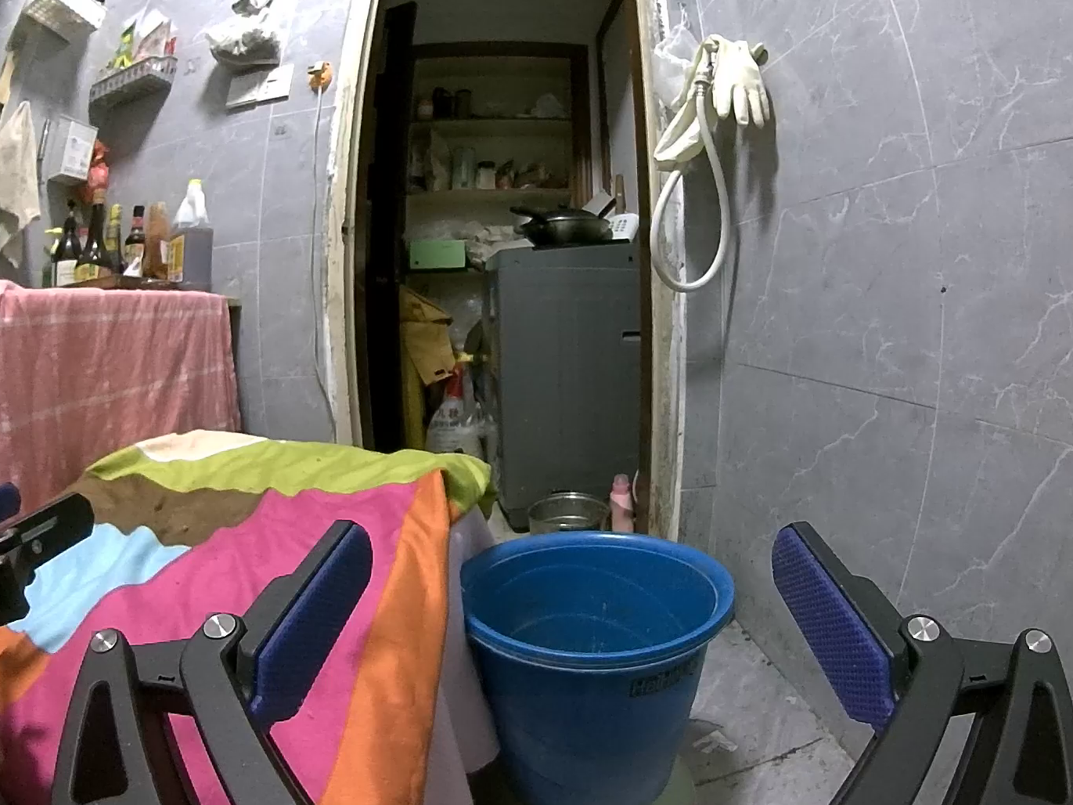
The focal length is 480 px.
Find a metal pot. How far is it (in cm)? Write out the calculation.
Position in the image: (559, 228)
Edges: (520, 225), (611, 229)
Size in the image = √((611 - 520)² + (229 - 225)²) = 91 px
Actual size ≈ 30.6 cm
Depth = focal length · actual size / size in the image = 480 · 30.6 / 91 = 161.4 cm
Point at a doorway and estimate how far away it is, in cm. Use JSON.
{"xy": [403, 65], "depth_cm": 155.6}
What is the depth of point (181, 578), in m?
0.232
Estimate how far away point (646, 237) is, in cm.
106.0
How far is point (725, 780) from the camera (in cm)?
51.5
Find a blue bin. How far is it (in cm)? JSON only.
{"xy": [590, 630], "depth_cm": 54.6}
